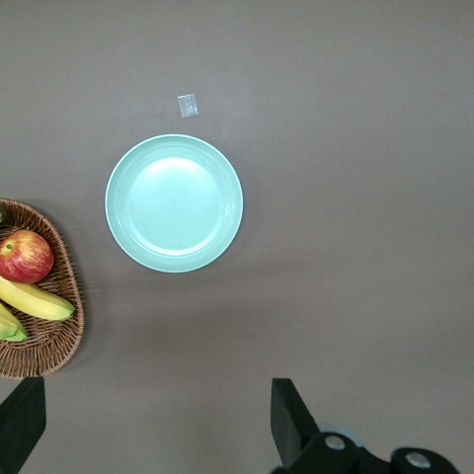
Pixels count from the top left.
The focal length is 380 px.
If the small pale scrap were picked up and set down at the red-yellow apple, which way would it have moved across the image: left or right?
Left.
Against the brown wicker basket @ <53, 346>, is the small pale scrap positioned right or left in this shot?
Right.
in the frame, does the pale mint-green plate @ <175, 203> sit left or right of the red-yellow apple?
Right.
is a 11 cm opening between the fingers too small for the pale mint-green plate @ <175, 203>? (yes/no)
Yes.
